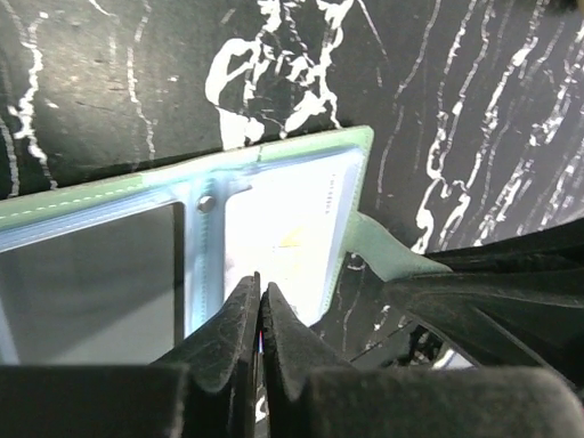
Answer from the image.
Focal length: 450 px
lens-to-point (335, 122) distance ... 17.8 centimeters
3D dist point (335, 122) to point (368, 38) ... 3.2 centimeters
lens-to-point (324, 103) distance ... 16.8 centimeters
point (221, 278) z-depth ... 16.7 centimeters
